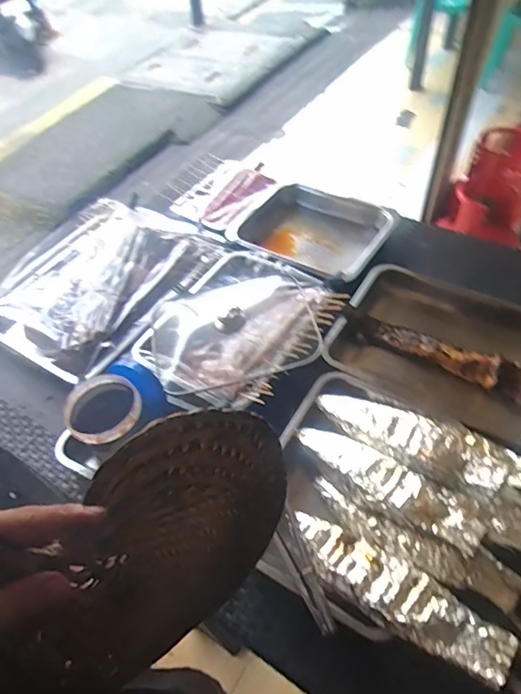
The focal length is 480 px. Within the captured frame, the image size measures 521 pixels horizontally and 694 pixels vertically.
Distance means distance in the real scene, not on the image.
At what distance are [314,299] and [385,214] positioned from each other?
359 millimetres

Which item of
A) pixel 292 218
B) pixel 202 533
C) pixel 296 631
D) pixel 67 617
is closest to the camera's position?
pixel 67 617

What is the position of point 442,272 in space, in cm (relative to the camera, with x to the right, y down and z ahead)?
(41.4, -17.1, 109.8)

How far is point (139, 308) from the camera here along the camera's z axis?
100.1 centimetres

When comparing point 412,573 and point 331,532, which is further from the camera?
point 331,532

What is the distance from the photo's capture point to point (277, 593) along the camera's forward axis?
0.703 m

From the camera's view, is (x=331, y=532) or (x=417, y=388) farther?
(x=417, y=388)

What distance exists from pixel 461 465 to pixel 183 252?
730 mm

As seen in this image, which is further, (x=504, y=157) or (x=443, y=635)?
(x=504, y=157)

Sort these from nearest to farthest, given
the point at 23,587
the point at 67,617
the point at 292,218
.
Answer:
the point at 23,587, the point at 67,617, the point at 292,218

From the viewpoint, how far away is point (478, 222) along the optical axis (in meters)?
1.581

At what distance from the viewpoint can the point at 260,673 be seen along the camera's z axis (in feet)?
4.058

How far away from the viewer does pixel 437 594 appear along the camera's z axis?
23.23 inches

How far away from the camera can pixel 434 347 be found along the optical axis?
90.3 cm

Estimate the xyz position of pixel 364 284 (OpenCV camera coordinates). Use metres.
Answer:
(0.215, -0.130, 0.998)

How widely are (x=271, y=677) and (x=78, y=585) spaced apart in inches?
43.18

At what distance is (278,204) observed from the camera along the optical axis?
125.2 cm

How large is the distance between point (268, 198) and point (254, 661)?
1212mm

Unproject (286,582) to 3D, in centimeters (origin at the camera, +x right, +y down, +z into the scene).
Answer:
(3.5, 31.6, 64.6)

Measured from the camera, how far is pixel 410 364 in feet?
3.094

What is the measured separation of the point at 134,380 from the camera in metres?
0.844

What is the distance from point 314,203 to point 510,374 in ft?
2.225

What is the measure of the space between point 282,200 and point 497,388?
27.69 inches
